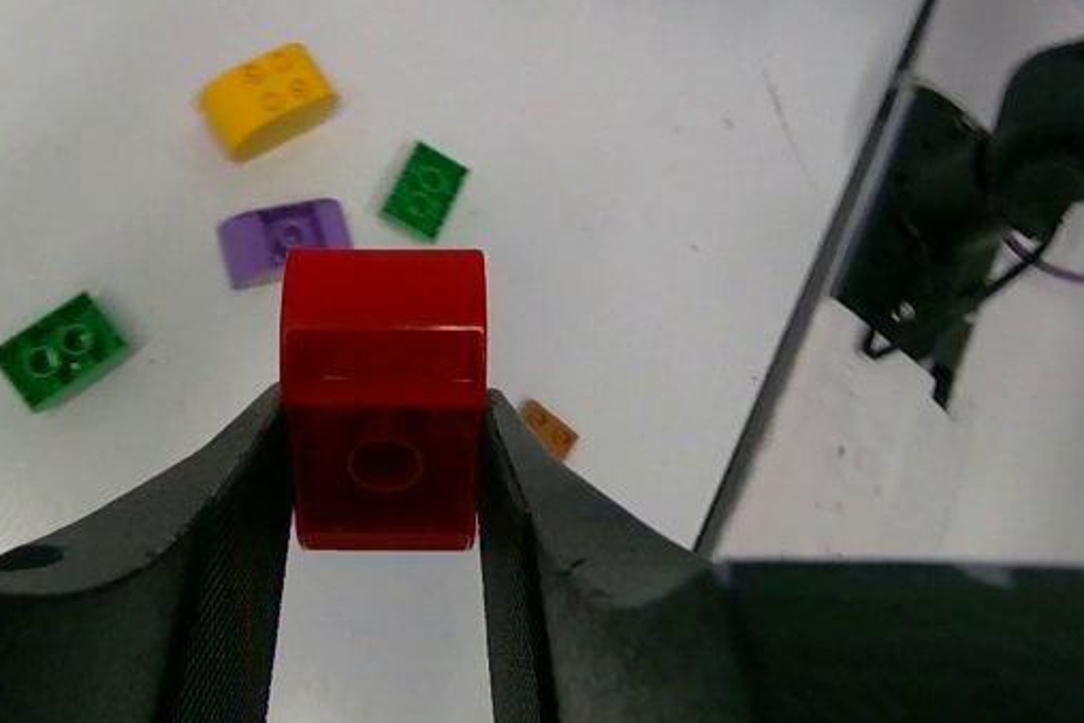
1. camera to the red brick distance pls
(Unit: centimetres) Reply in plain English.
The red brick lies at roughly 12 centimetres from the camera.
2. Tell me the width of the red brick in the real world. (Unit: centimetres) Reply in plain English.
The real-world width of the red brick is close to 3 centimetres.
